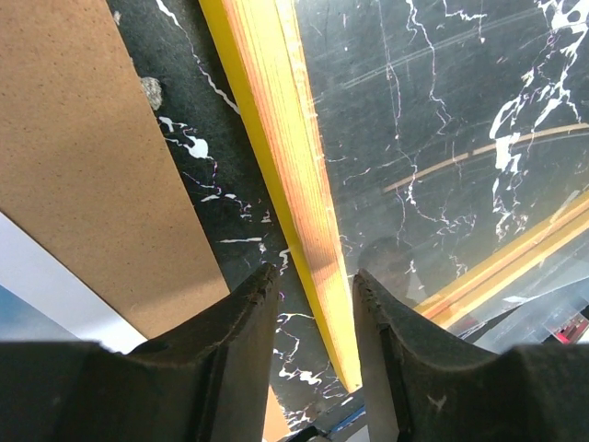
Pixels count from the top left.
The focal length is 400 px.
Query: Distance of the brown backing board located at (57, 138) from the lens in millimeters?
Result: 95 millimetres.
Query: depth of pixel (111, 299)
In millimeters, please.
Result: 133 millimetres.
Query: Work out how far pixel (361, 113) is from the camera's viewpoint. In millimeters, please.
Result: 140 millimetres.
Query: What distance separates pixel (232, 147) from the camera in millimeters?
Result: 125 millimetres.
Query: Please tell me the depth of pixel (547, 334) as seen from the camera. In millimeters, please.
Result: 729 millimetres.
